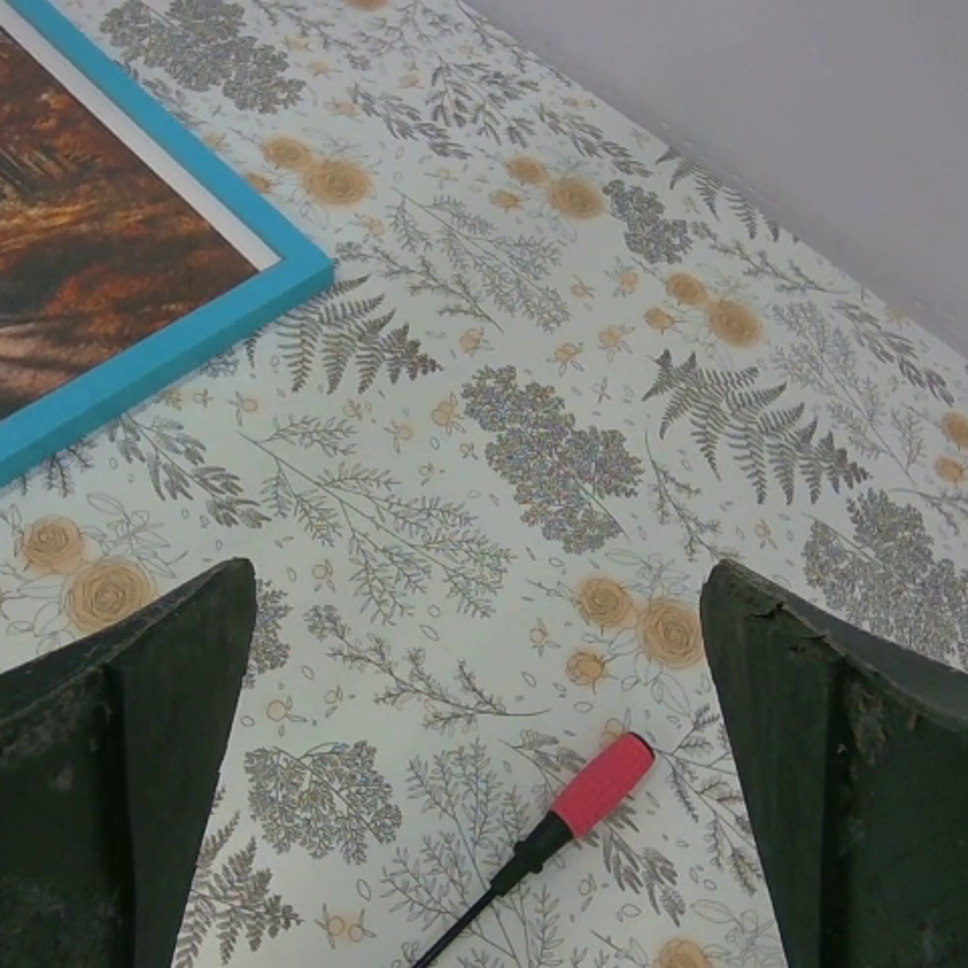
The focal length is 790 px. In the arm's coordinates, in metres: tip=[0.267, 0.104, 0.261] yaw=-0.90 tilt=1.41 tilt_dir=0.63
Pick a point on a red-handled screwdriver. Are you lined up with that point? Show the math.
Red-handled screwdriver: pixel (622, 765)
Going straight down, the gripper lands at: (363, 791)
Gap right in the picture ≈ 0.119 m
Gap up in the picture ≈ 0.010 m
Picture right, in the arm's axes = (cos(yaw), sin(yaw)) = (cos(-0.90), sin(-0.90)) = (0.622, -0.783)
Picture up, in the arm's axes = (-sin(yaw), cos(yaw)) = (0.783, 0.622)
Move = gap right × picture right + gap up × picture up = 0.119 × (0.622, -0.783) + 0.010 × (0.783, 0.622) = (0.082, -0.087) m
Target = tip + move = (0.267, 0.104) + (0.082, -0.087) = (0.349, 0.017) m
Length of the move = √(0.082² + (-0.087)²) = 0.120 m
Lined up (within 0.02 m)? 0.120 ≥ 0.02, so no
